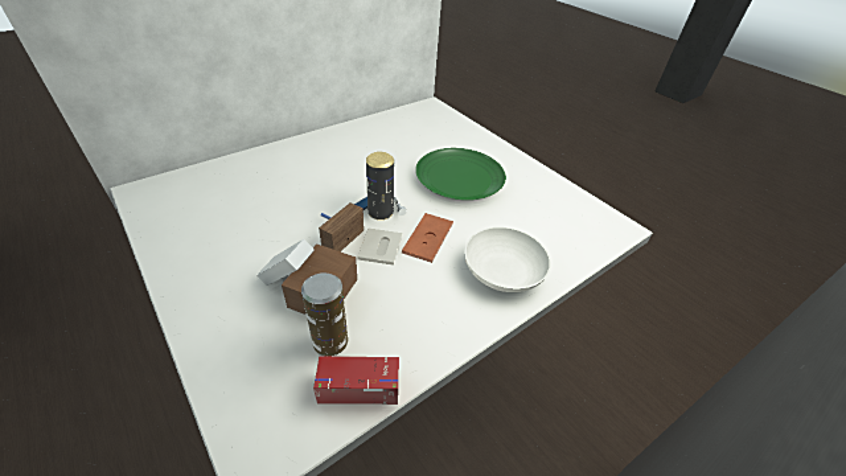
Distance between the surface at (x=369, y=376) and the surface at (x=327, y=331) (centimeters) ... 8
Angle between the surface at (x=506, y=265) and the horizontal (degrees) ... 0
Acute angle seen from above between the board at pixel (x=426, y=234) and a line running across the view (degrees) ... 68
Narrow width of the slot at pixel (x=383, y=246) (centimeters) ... 2
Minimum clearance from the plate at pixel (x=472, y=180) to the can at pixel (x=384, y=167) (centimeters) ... 9
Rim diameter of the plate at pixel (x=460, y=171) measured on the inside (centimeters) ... 20
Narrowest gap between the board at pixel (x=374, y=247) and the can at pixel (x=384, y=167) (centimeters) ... 3
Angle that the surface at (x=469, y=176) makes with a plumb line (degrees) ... 90
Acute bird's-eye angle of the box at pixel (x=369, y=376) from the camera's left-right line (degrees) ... 1
